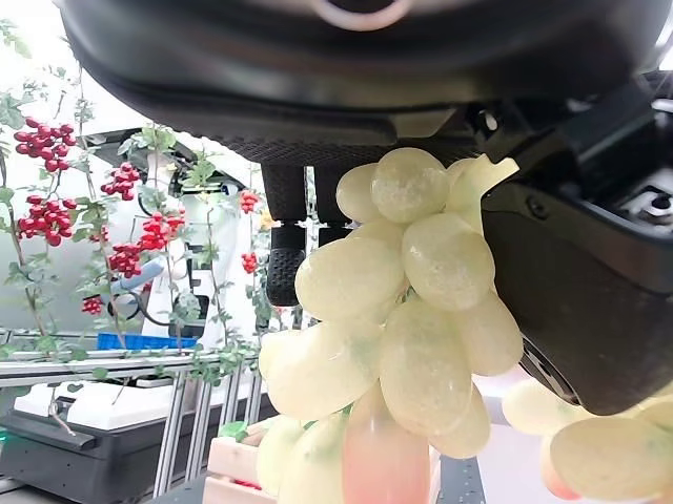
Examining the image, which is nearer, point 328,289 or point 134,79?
point 134,79

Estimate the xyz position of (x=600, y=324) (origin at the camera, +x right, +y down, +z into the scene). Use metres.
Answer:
(0.051, 0.013, 0.066)

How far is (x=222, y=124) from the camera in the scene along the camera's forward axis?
0.195 ft

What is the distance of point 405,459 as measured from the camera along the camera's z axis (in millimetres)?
75

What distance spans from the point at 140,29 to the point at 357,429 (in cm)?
8.7

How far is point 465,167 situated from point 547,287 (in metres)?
0.040

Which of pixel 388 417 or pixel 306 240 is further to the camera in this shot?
pixel 306 240

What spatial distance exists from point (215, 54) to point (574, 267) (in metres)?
0.074

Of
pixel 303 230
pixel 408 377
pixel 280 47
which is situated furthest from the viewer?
pixel 303 230

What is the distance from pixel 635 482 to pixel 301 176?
14.2cm

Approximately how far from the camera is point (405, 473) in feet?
0.245

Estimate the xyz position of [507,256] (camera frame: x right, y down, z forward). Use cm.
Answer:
(3.7, -0.2, 7.6)

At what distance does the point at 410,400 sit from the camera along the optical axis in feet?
0.221

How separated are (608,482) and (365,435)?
7.2cm

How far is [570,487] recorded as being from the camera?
9.7cm

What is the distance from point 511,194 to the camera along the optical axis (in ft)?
0.221

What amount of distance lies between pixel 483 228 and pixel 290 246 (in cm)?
9.0

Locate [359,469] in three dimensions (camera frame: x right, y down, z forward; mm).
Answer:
(2, 49, 77)

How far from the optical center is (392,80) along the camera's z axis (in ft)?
0.168

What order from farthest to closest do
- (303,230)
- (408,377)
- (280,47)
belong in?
1. (303,230)
2. (408,377)
3. (280,47)

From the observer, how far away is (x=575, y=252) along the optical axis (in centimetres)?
6.2

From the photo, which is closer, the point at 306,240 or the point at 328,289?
the point at 328,289

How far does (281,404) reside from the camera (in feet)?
0.265
